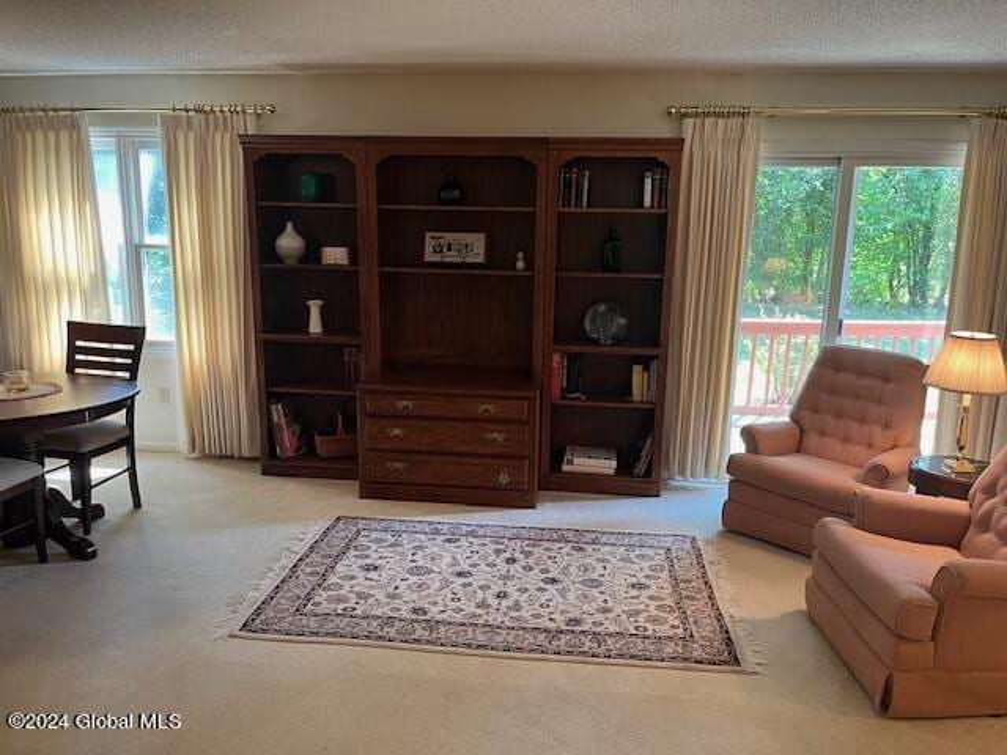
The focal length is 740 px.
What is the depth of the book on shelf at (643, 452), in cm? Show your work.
Edges: (650, 432), (638, 478)
Actual span ≈ 27.5 cm
Apparent span = √((650 - 638)² + (478 - 432)²) = 48 px
Depth = focal length · actual span / apparent span = 740 · 27.5 / 48 = 424.0 cm
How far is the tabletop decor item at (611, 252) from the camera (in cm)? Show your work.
Edges: (613, 227), (610, 272)
Actual span ≈ 25.8 cm
Apparent span = √((613 - 610)² + (272 - 227)²) = 45 px
Depth = focal length · actual span / apparent span = 740 · 25.8 / 45 = 424.3 cm
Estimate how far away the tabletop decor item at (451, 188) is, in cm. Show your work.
Edges: (451, 174), (451, 205)
Actual span ≈ 17.7 cm
Apparent span = 205 - 174 = 31 px
Depth = focal length · actual span / apparent span = 740 · 17.7 / 31 = 422.5 cm
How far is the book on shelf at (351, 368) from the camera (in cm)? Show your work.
Edges: (351, 346), (352, 390)
Actual span ≈ 27.2 cm
Apparent span = √((352 - 351)² + (390 - 346)²) = 44 px
Depth = focal length · actual span / apparent span = 740 · 27.2 / 44 = 457.5 cm
